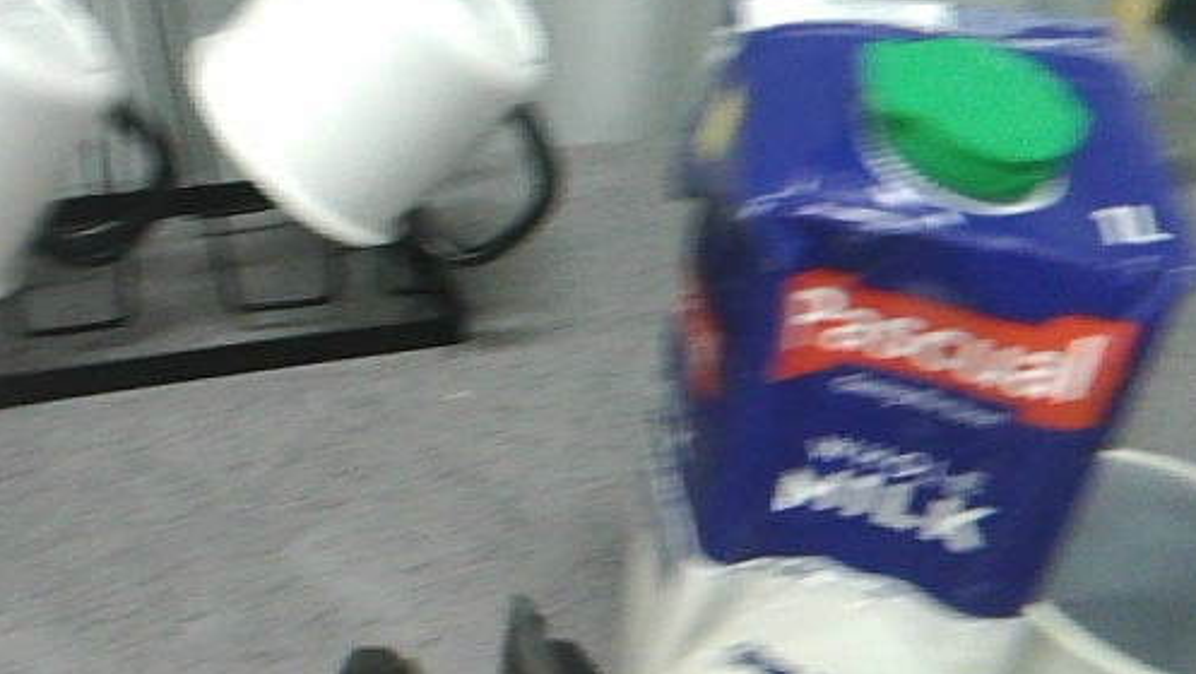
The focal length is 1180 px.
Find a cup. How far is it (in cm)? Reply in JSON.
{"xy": [386, 46], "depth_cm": 37.7}
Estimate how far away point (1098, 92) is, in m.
0.218
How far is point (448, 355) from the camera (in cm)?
48.8
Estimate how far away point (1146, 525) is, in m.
0.299
